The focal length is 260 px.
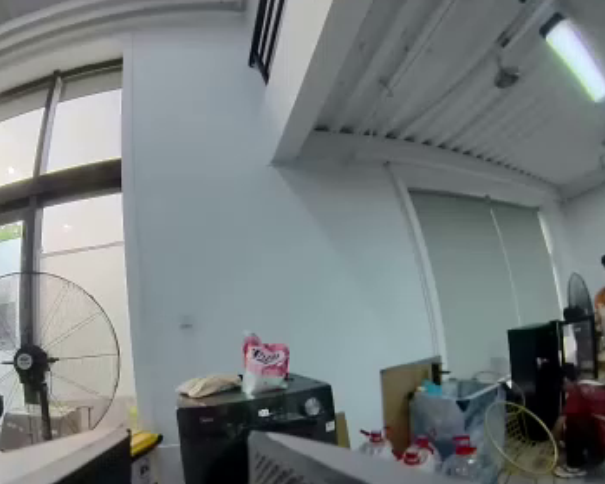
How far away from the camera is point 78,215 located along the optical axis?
70.78 inches

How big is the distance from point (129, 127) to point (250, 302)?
1.821 metres

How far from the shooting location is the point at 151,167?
184.5 centimetres

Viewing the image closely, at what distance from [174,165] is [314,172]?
46.37 inches

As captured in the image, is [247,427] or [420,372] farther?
[420,372]

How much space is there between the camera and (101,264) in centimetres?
171.4

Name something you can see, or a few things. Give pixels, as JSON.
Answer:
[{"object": "pedestal fan", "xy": [32, 361]}]

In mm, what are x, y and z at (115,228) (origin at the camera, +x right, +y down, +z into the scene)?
(-1549, -194, 1880)

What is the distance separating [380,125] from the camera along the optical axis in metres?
2.619

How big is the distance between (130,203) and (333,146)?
1.791m

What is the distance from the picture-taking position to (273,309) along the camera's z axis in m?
1.797

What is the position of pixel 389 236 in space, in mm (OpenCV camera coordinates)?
(771, -59, 2497)

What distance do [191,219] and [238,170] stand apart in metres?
0.582

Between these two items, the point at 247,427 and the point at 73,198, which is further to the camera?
the point at 73,198

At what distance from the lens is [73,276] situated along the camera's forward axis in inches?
62.28

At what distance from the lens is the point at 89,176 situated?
1887mm

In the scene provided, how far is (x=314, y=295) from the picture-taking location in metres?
1.968

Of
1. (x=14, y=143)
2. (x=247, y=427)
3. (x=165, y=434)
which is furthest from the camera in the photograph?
(x=14, y=143)
